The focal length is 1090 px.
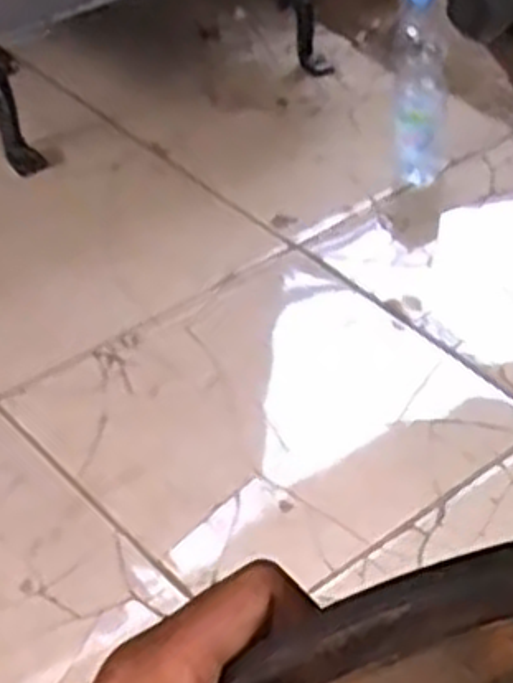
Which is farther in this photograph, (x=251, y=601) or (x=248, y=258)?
(x=248, y=258)

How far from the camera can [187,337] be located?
1187 millimetres

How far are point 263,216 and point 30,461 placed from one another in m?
0.475

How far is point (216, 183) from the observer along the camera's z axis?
1.431m

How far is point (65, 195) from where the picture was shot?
1.379m

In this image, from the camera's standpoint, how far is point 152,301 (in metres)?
1.224

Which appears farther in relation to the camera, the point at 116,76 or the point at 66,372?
the point at 116,76

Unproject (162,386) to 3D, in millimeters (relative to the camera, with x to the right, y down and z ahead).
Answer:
(-93, 48, 1129)

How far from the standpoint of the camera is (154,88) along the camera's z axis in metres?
1.614

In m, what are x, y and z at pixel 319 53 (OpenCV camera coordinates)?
(0.094, -0.399, 1.628)

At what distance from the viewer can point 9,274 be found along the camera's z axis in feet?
4.065

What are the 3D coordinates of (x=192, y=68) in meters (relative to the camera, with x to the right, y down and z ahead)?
(-0.085, -0.383, 1.681)

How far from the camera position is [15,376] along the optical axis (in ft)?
3.694

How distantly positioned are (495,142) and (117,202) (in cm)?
48.0

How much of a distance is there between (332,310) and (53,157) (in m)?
0.437

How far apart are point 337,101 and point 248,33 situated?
10.79 inches

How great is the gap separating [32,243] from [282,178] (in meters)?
0.320

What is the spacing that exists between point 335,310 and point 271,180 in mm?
273

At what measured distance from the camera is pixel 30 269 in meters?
1.250

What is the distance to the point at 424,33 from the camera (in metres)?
1.322

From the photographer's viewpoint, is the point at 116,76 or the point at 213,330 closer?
the point at 213,330

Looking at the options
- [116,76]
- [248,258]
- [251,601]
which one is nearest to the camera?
[251,601]

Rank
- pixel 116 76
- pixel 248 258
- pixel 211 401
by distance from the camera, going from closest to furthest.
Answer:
1. pixel 211 401
2. pixel 248 258
3. pixel 116 76
